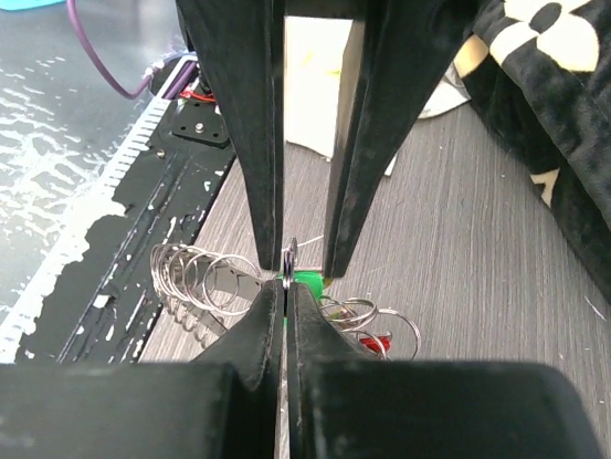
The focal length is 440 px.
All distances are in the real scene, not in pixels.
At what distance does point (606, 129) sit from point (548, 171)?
0.280 ft

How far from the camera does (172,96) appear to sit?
535mm

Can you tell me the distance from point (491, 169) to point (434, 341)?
213 millimetres

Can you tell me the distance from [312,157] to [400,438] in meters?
0.465

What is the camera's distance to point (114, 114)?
0.515 m

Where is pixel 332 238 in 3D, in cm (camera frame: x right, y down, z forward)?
(0.7, 0.3, 12.2)

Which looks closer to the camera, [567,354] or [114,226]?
[567,354]

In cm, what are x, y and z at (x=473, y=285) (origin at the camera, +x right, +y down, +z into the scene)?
(15.6, 5.2, 40.5)

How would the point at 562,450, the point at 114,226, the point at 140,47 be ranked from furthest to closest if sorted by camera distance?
the point at 140,47 > the point at 114,226 > the point at 562,450

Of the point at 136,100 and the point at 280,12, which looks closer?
the point at 280,12

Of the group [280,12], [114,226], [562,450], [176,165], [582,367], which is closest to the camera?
[562,450]

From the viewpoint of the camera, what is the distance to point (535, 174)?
0.442m

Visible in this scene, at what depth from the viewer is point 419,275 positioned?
1.342ft

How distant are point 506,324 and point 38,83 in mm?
607

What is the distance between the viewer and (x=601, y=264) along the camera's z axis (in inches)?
15.09

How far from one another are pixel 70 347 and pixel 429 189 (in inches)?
14.85

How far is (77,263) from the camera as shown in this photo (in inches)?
16.00

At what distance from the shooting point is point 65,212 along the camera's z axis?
0.437 meters

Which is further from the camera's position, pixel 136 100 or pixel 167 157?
pixel 136 100

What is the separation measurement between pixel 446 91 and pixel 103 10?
0.504 metres

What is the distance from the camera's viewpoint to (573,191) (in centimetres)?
39.6

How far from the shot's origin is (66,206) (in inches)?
17.37

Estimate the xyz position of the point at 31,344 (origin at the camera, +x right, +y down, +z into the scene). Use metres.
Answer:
(-0.237, 0.100, 0.363)
